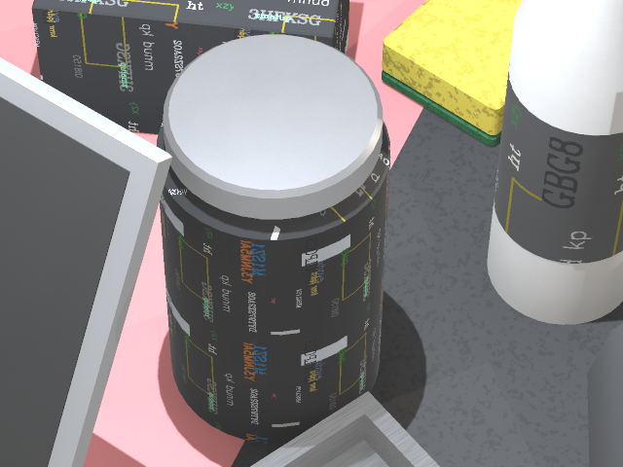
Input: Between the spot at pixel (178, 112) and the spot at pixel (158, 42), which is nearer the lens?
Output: spot at pixel (178, 112)
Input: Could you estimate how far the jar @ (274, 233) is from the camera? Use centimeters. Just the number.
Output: 73.4
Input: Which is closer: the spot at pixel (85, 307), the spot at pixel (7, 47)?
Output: spot at pixel (85, 307)
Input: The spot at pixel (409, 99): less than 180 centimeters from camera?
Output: yes
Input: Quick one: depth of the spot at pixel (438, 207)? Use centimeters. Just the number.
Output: 91.2
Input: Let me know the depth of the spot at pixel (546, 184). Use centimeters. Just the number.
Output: 81.3
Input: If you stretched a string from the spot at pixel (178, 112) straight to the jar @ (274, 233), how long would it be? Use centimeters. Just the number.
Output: 5.3
